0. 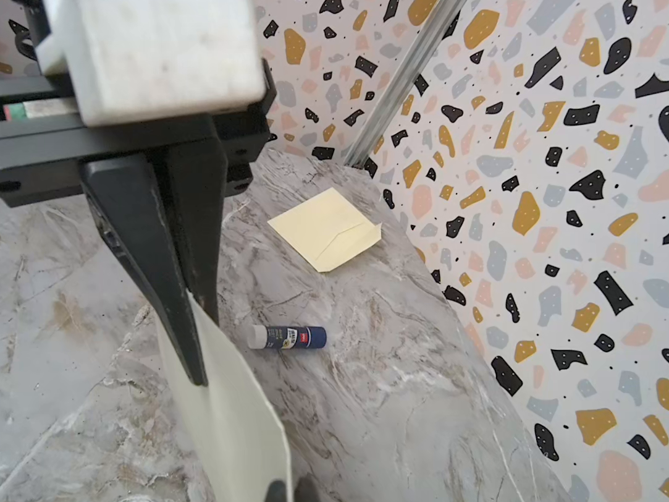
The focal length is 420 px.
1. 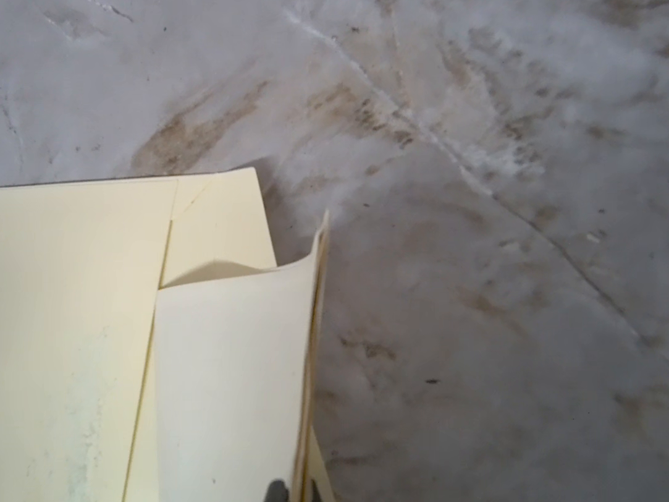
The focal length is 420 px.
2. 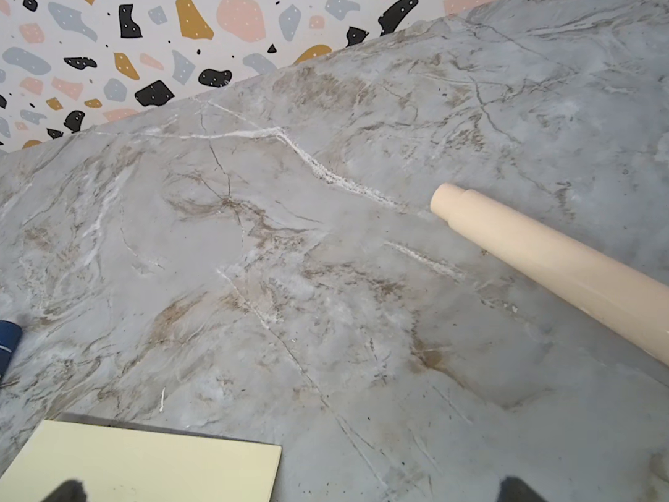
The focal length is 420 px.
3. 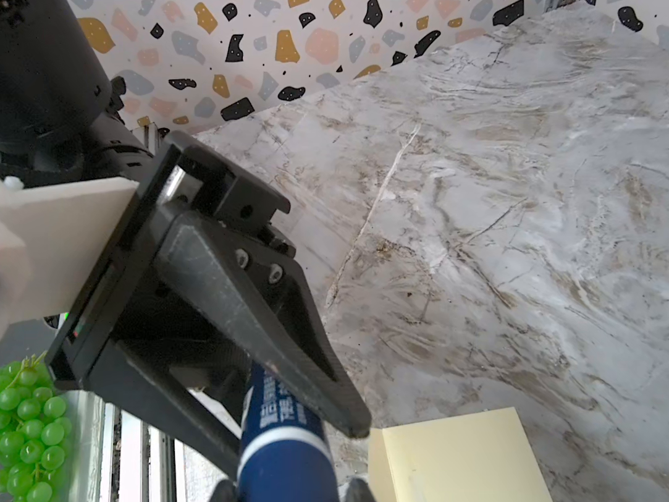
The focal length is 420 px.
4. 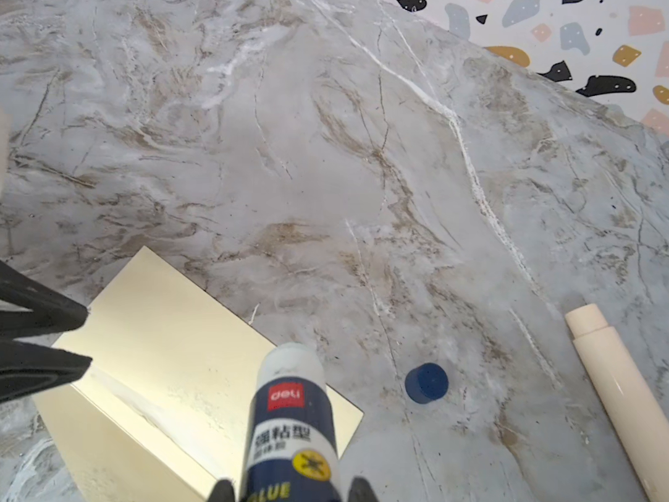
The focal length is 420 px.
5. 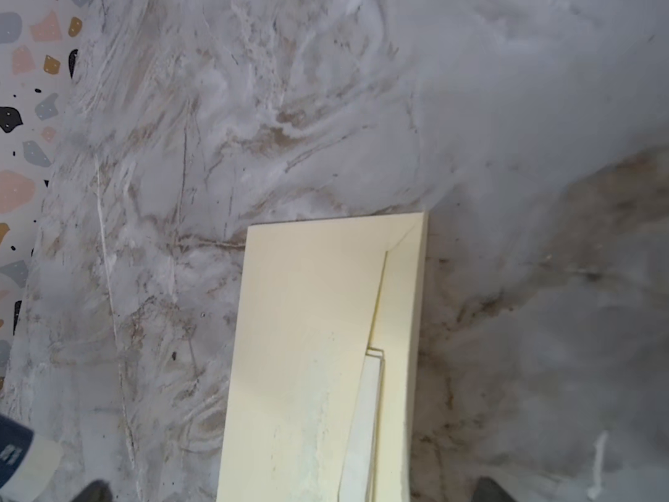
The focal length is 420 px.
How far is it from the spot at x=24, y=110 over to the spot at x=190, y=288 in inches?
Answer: 18.7 inches.
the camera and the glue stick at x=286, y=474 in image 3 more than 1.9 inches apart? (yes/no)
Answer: Yes.
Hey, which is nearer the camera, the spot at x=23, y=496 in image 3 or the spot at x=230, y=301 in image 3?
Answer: The spot at x=230, y=301 in image 3.
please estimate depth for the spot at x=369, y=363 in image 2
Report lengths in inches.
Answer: 11.8 inches.
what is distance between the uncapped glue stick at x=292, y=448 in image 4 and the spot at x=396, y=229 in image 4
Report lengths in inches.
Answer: 12.1 inches.
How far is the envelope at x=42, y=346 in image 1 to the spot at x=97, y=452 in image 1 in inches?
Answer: 1.7 inches.
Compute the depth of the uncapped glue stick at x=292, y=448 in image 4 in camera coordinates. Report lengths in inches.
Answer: 3.8 inches.
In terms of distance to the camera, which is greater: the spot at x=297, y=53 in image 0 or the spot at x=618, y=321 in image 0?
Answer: The spot at x=297, y=53 in image 0.
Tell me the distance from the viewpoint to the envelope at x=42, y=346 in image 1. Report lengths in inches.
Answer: 5.6 inches.
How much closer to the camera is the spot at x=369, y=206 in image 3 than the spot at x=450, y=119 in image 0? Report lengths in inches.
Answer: 11.9 inches.
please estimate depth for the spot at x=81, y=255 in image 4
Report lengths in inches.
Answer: 12.7 inches.
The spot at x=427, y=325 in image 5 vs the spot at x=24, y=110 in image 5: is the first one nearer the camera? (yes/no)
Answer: Yes.
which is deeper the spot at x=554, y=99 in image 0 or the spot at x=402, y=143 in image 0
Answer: The spot at x=402, y=143 in image 0.
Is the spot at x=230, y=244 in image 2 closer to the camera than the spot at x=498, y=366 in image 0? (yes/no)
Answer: Yes.
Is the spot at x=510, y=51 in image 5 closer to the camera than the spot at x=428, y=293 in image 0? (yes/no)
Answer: Yes.
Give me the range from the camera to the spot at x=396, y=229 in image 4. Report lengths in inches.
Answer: 15.3 inches.
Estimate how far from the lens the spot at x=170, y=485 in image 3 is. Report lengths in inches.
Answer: 14.0 inches.
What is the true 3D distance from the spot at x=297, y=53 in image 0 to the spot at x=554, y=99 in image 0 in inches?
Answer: 17.0 inches.
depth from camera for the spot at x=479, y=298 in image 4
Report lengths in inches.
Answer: 14.8 inches.
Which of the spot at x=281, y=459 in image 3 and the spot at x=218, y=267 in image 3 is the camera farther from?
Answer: The spot at x=218, y=267 in image 3.
